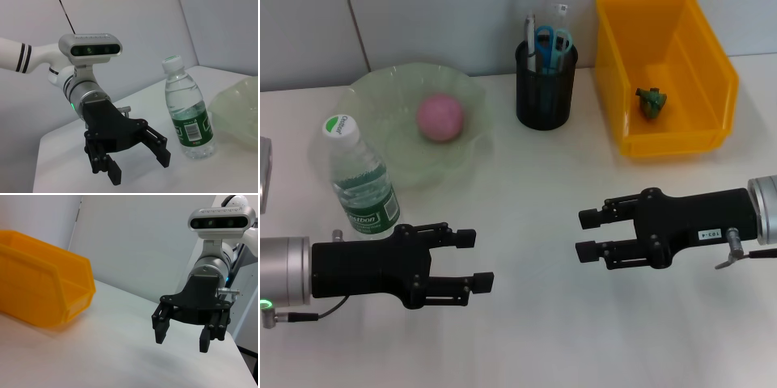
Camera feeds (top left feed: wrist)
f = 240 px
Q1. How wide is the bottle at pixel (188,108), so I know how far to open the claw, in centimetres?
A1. Around 5.8 cm across.

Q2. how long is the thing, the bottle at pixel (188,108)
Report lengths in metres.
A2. About 0.180 m, I think.

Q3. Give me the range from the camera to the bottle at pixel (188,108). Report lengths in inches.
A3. Roughly 15.1 in.

